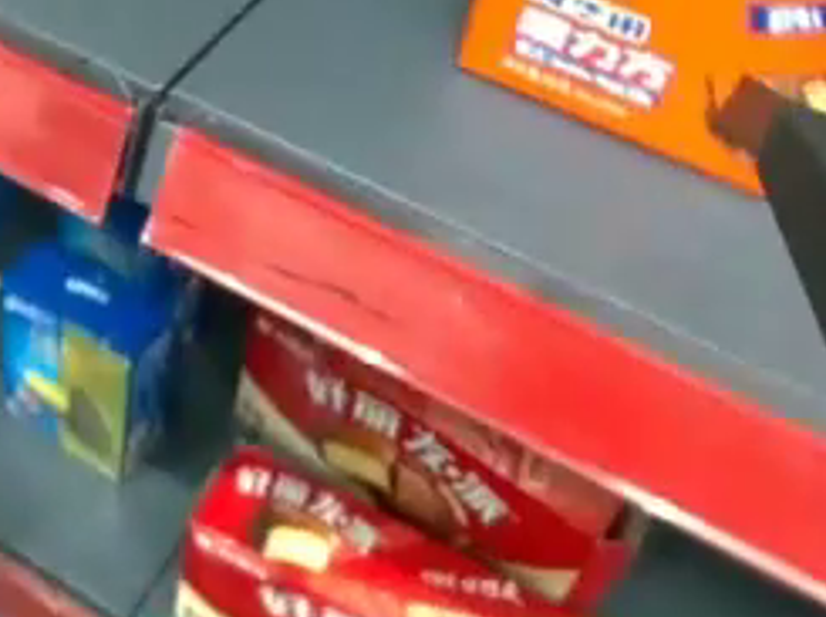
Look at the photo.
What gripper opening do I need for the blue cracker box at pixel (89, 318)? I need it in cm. 10.0 cm
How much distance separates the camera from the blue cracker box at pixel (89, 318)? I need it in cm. 63.2 cm
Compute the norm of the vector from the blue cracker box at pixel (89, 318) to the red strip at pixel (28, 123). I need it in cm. 28.6 cm
